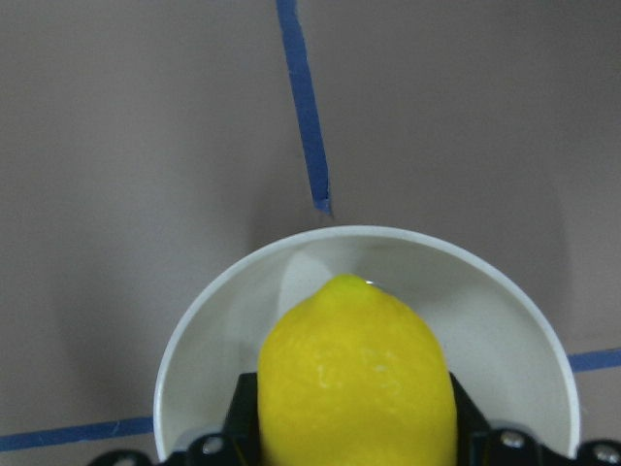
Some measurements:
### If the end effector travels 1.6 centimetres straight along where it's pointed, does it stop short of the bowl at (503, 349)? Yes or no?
Yes.

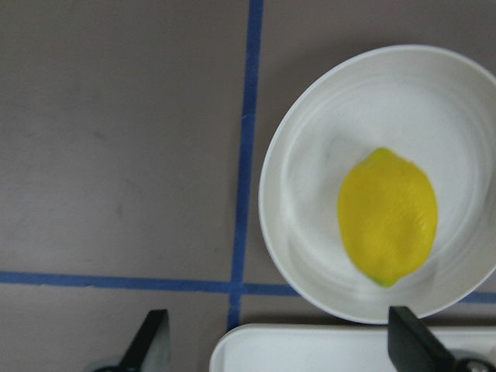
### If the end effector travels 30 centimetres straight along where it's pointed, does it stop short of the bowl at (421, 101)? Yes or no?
No.

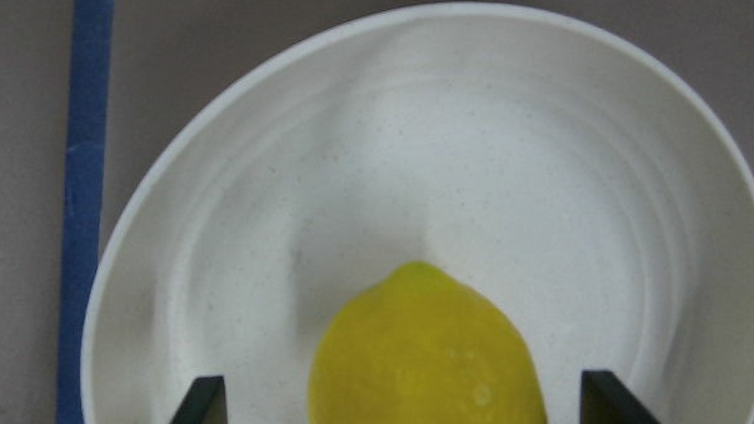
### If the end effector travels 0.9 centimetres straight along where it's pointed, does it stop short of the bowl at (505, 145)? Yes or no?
Yes.

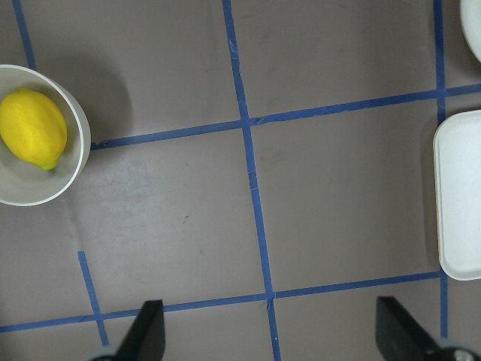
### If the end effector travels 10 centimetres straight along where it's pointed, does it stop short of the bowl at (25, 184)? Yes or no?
Yes.

